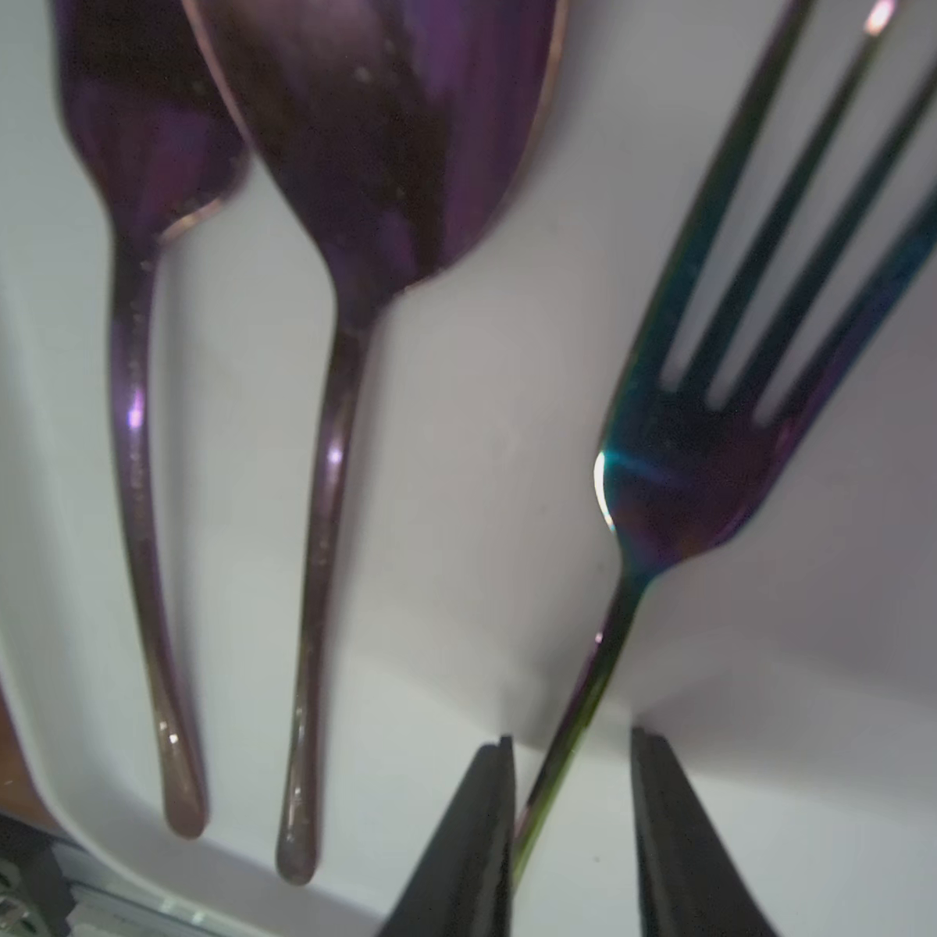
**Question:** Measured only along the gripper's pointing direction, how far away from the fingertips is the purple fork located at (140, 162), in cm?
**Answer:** Still 1.0 centimeters.

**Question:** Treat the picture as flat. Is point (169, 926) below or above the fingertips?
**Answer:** In the picture, point (169, 926) is below the fingertips.

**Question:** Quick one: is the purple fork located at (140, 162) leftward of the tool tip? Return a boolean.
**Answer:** True

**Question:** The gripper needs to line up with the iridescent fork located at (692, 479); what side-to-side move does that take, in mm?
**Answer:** Around 19 millimeters to the right.

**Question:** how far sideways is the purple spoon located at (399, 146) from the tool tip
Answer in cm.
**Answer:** It comes to 1.6 centimeters to the left.

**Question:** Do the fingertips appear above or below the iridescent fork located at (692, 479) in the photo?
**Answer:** The fingertips appear below the iridescent fork located at (692, 479) in the photo.

